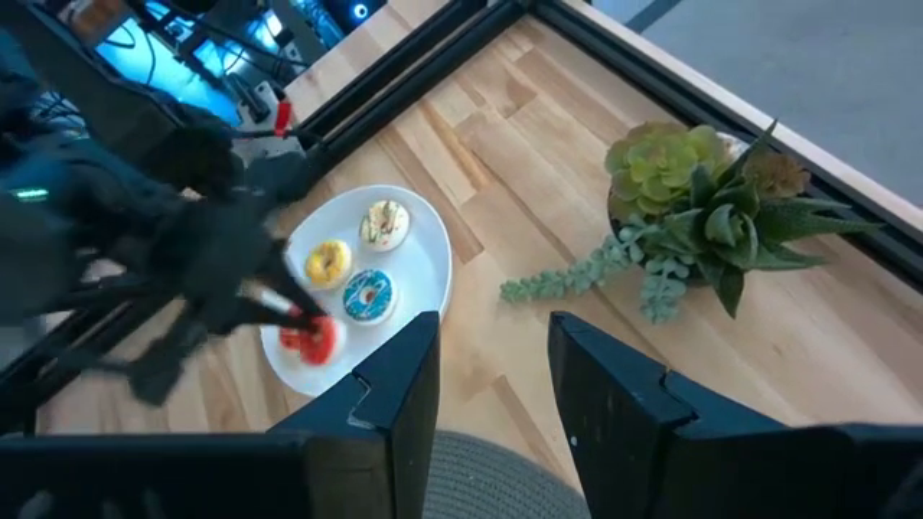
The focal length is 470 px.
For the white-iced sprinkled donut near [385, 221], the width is 4.7 centimetres.
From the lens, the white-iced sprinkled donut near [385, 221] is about 41.8 centimetres away.
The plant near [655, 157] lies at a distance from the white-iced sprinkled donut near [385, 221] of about 23.2 centimetres.
